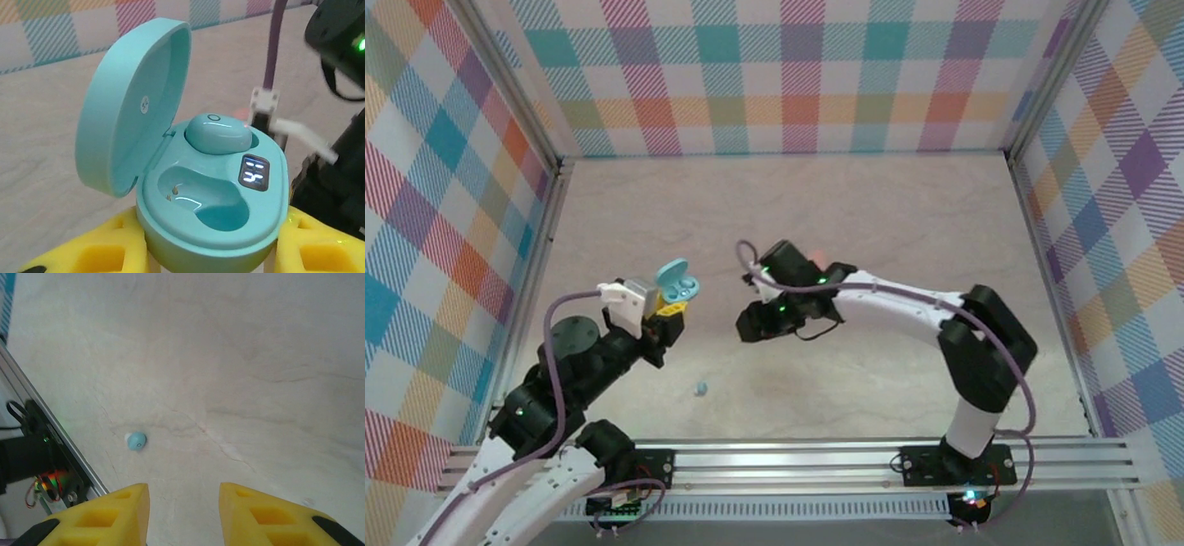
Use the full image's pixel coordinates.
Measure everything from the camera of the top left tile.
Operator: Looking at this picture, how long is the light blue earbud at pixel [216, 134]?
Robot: 0.8 inches
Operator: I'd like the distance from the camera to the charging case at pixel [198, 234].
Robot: 2.8 inches
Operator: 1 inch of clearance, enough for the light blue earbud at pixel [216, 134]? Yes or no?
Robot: Yes
